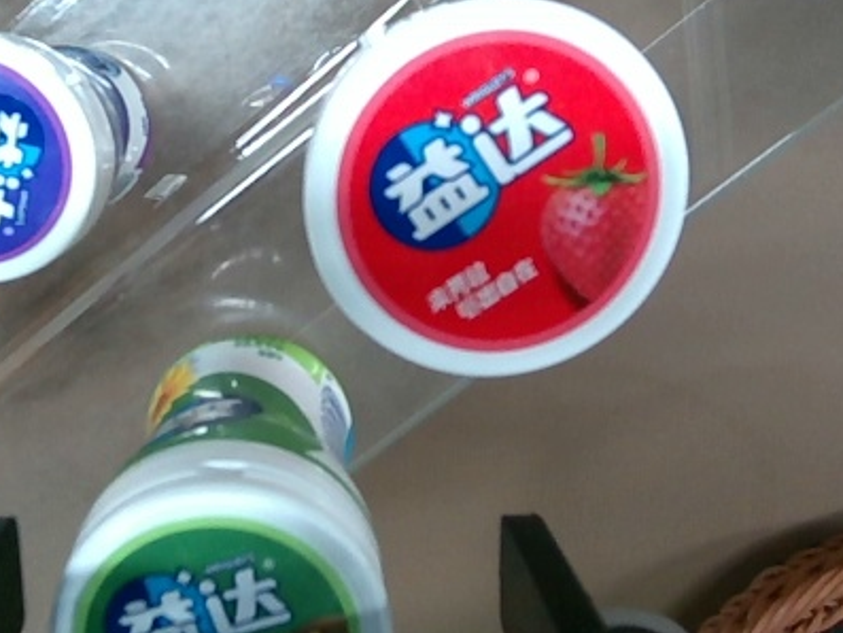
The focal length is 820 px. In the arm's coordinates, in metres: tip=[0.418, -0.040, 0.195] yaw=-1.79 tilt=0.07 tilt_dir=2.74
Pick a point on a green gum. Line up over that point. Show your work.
Green gum: at (228, 617)
Going straight down, the gripper lands at: (267, 524)
Offset right in the picture ≈ -0.004 m
Offset up in the picture ≈ 0.000 m
Picture right, in the arm's axes = (cos(yaw), sin(yaw)) = (cos(-1.79), sin(-1.79)) = (-0.217, -0.976)
Picture up, in the arm's axes = (-sin(yaw), cos(yaw)) = (0.976, -0.217)
Move = offset right × picture right + offset up × picture up = -0.004 × (-0.217, -0.976) + 0.000 × (0.976, -0.217) = (0.001, 0.004) m
Goal = tip + move = (0.418, -0.040) + (0.001, 0.004) = (0.419, -0.036) m
Length of the move = √(0.001² + 0.004²) = 0.004 m
Lined up before the move (within 0.02 m)? 0.004 < 0.02, so yes
